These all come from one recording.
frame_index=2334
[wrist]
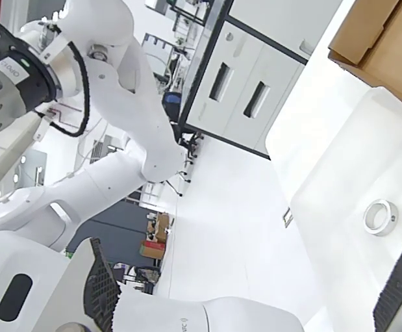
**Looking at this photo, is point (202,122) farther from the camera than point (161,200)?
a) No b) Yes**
a

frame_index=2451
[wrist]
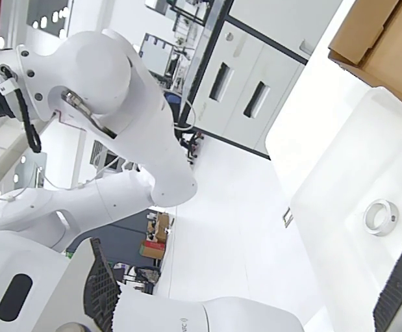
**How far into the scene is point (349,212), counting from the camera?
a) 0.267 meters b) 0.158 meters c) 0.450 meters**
c

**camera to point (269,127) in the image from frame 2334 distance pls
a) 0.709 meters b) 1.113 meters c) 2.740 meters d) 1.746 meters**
b

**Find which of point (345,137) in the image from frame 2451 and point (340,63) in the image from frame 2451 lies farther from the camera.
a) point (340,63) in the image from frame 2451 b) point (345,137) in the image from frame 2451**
a

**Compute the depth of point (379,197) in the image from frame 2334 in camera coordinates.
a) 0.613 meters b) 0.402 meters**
b

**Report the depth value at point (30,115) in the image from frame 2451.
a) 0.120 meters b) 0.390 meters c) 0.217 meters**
b

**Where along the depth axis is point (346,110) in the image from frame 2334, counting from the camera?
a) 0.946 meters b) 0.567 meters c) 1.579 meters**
b

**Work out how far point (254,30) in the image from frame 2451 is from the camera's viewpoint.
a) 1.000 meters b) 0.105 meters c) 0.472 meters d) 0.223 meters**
a

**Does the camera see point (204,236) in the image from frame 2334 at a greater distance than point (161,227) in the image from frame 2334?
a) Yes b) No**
b

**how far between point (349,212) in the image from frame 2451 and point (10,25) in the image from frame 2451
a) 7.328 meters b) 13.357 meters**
a

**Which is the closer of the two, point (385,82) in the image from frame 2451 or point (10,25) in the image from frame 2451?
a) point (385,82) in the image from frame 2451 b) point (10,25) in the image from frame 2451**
a

